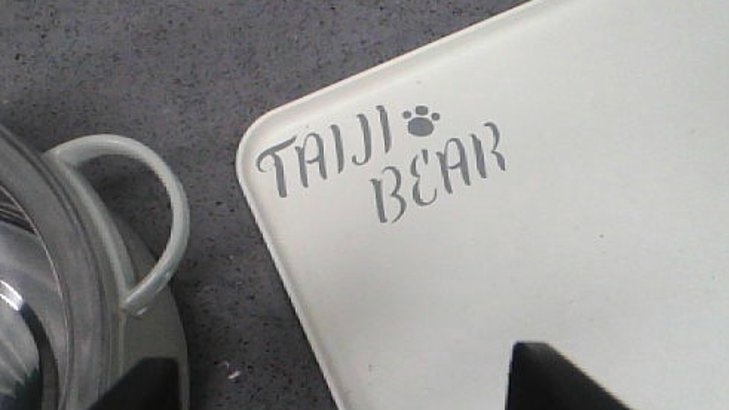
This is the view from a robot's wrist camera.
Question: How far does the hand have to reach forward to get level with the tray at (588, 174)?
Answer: That'd be 274 millimetres.

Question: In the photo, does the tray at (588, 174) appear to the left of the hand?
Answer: No.

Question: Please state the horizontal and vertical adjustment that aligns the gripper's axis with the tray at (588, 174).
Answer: Move 141 millimetres to the right and 55 millimetres down.

